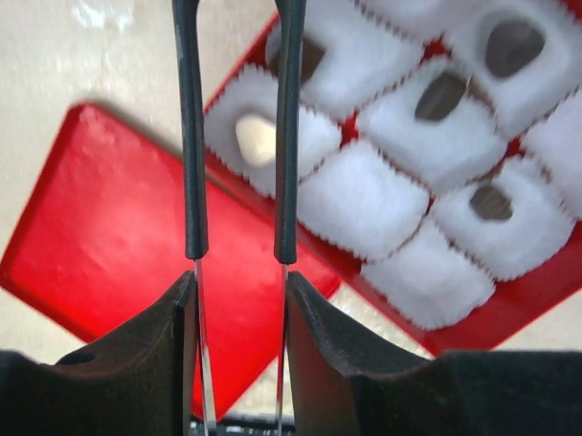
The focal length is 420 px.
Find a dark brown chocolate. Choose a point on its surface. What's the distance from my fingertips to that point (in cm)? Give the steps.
Where the fingertips would meet: at (242, 278), depth ~ 15.0 cm
Dark brown chocolate: at (517, 40), depth ~ 24.4 cm
Forward = object depth - fingertip depth = 24.4 - 15.0 = 9.4 cm
Right of the fingertips ~ 16.2 cm
Down from the fingertips ~ -13.1 cm
Total distance = sqrt(forward**2 + right**2 + down**2) = sqrt(9.4**2 + 16.2**2 + (-13.1)**2) = 22.9 cm
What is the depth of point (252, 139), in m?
0.286
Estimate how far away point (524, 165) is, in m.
0.274
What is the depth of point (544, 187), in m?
0.278
